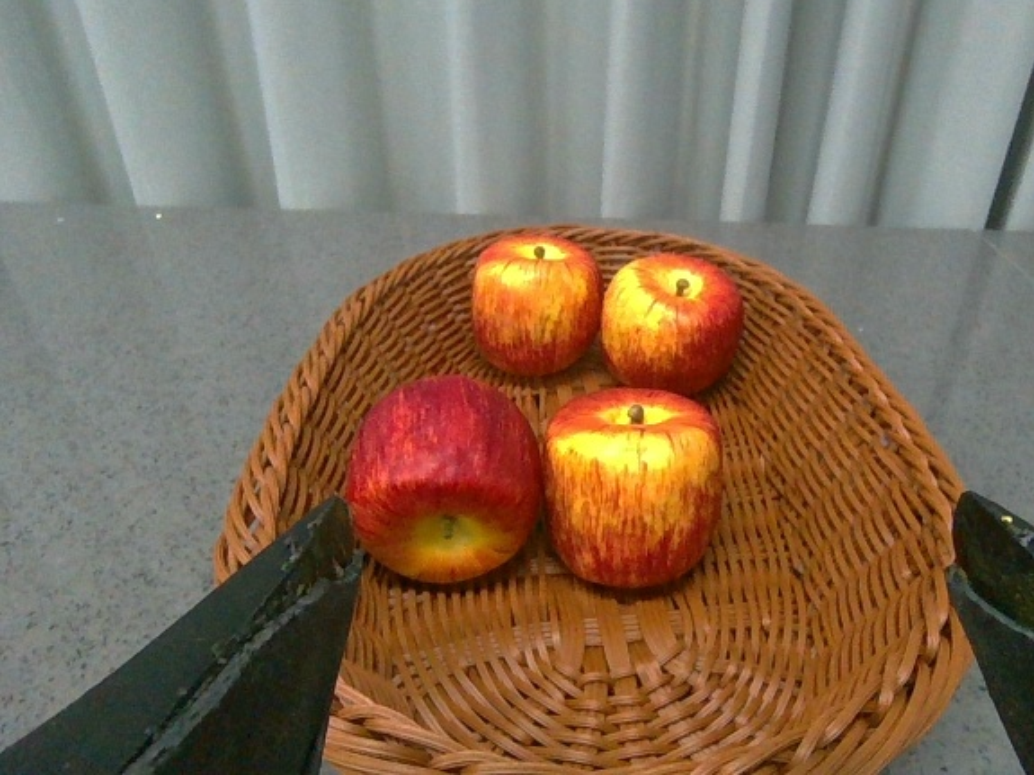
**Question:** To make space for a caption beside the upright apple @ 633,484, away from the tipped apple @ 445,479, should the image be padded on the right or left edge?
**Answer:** Right

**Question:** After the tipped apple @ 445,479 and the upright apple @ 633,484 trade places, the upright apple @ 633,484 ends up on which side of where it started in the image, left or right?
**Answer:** Left

